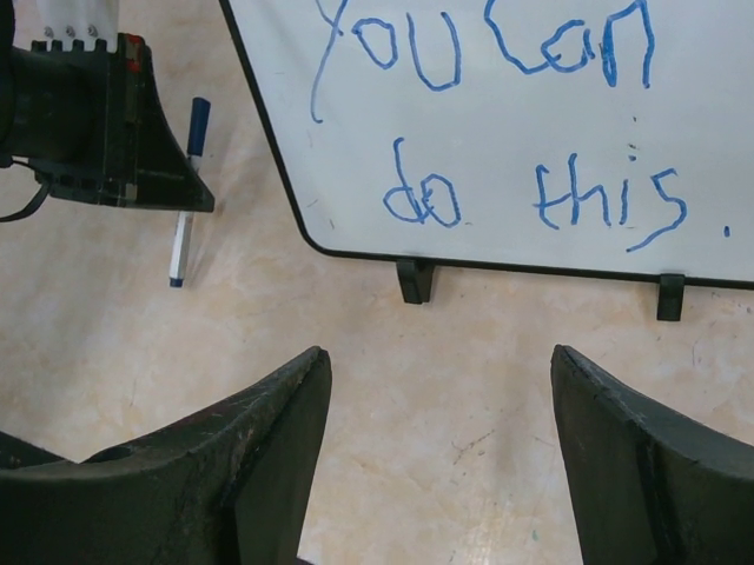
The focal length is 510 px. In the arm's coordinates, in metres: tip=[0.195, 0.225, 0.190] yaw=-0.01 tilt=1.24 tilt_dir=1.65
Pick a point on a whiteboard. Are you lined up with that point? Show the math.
Whiteboard: at (602, 138)
Where the gripper would land if it went straight down: (515, 420)
Offset right in the image: about 0.060 m
Offset up in the image: about 0.121 m
Image right, in the arm's axes = (cos(yaw), sin(yaw)) = (cos(-0.01), sin(-0.01)) = (1.000, -0.010)
Image up, in the arm's axes = (-sin(yaw), cos(yaw)) = (0.010, 1.000)
Move = offset right * image right + offset up * image up = 0.060 * (1.000, -0.010) + 0.121 * (0.010, 1.000) = (0.061, 0.120) m
New position = tip + move = (0.195, 0.225) + (0.061, 0.120) = (0.256, 0.345) m
Distance to move = sqrt(0.061^2 + 0.120^2) = 0.135 m
Lined up (within 0.02 m)? 0.135 >= 0.02, so no
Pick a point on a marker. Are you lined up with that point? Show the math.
Marker: at (199, 105)
Where the gripper would land if it went straight down: (515, 420)
Offset right in the image: about -0.211 m
Offset up in the image: about 0.220 m
Image right, in the arm's axes = (cos(yaw), sin(yaw)) = (cos(-0.01), sin(-0.01)) = (1.000, -0.010)
Image up, in the arm's axes = (-sin(yaw), cos(yaw)) = (0.010, 1.000)
Move = offset right * image right + offset up * image up = -0.211 * (1.000, -0.010) + 0.220 * (0.010, 1.000) = (-0.209, 0.222) m
New position = tip + move = (0.195, 0.225) + (-0.209, 0.222) = (-0.014, 0.447) m
Distance to move = sqrt((-0.209)^2 + 0.222^2) = 0.305 m
Lined up (within 0.02 m)? 0.305 >= 0.02, so no
